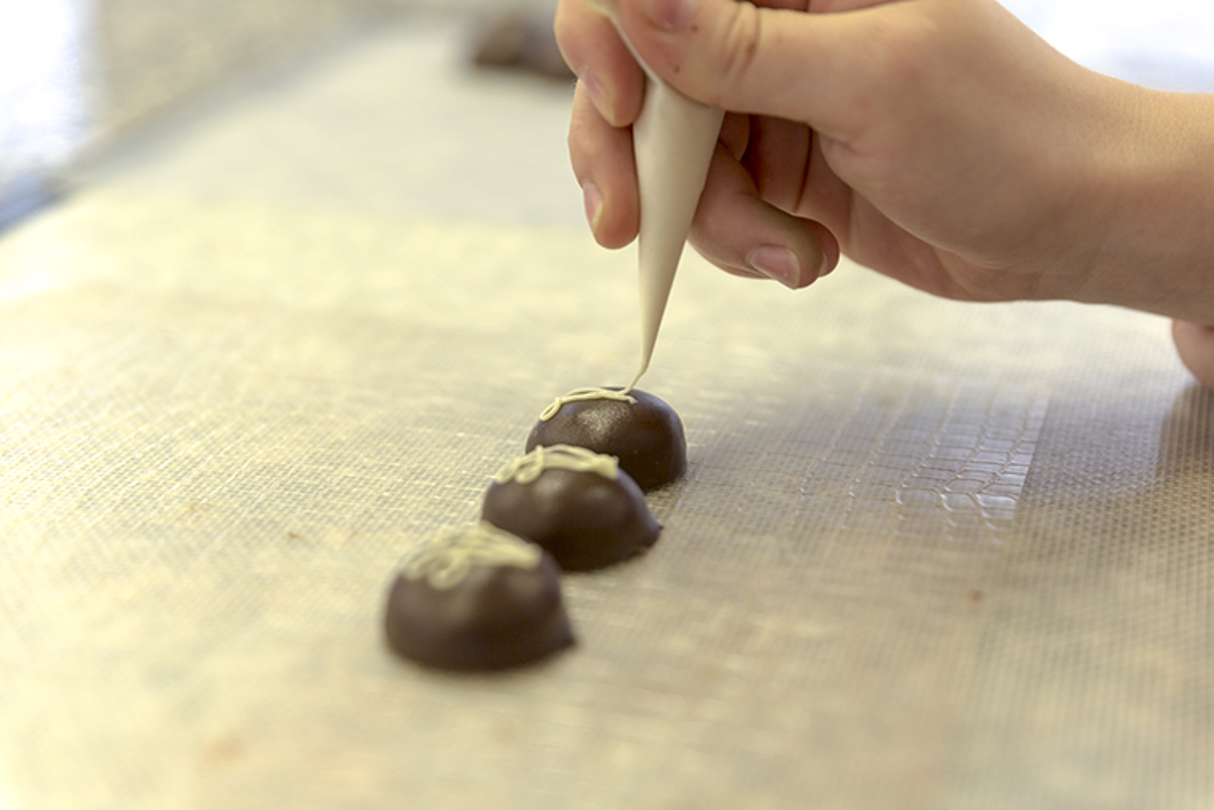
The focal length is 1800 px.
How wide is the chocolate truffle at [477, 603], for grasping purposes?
Roughly 1.1 inches.
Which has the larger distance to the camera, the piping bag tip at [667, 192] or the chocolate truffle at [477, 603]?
The piping bag tip.
